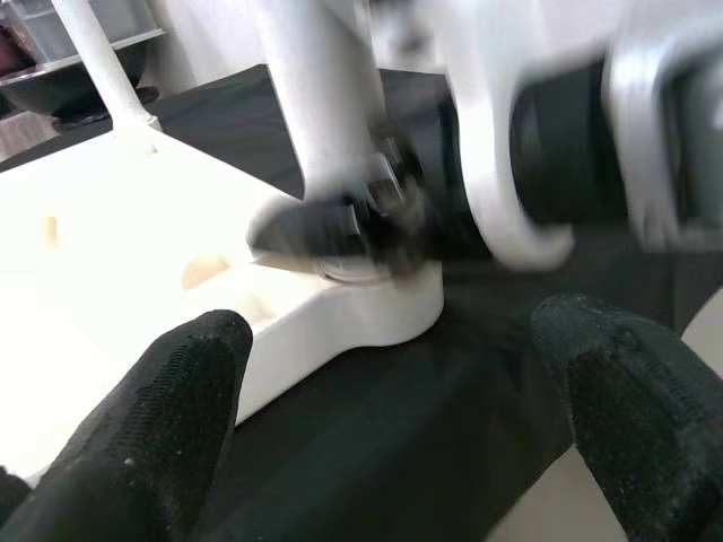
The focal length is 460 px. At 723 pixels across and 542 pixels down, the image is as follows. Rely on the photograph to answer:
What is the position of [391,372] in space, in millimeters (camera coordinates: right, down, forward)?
(14, 51, 235)

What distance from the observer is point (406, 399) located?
0.728 ft

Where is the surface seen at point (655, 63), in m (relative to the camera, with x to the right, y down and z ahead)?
(0.063, -0.045, 0.097)

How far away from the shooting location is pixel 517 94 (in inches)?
4.77

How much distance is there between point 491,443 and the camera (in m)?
0.232

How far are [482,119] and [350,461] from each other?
0.154m

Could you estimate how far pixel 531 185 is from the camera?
0.123 metres

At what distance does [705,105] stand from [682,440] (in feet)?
0.244

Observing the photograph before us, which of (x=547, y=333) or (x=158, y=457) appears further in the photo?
(x=547, y=333)

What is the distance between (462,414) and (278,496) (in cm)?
9.2

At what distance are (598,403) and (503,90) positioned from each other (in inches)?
3.21

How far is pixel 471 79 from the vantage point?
11.8 centimetres

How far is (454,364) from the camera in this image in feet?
0.763

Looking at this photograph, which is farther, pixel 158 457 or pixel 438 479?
pixel 438 479

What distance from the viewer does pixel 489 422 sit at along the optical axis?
0.230m

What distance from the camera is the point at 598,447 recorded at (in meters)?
0.077

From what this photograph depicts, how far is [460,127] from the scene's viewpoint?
12.6 cm

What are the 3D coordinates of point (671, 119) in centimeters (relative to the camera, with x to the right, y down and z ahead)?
(6.8, -3.4, 10.0)

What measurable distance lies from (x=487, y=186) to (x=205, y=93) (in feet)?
2.528

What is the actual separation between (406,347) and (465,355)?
32mm

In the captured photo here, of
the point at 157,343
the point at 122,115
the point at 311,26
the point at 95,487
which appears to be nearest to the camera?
the point at 95,487

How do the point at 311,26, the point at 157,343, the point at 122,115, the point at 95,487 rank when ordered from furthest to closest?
1. the point at 122,115
2. the point at 311,26
3. the point at 157,343
4. the point at 95,487

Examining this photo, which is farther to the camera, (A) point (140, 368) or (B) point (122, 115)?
(B) point (122, 115)
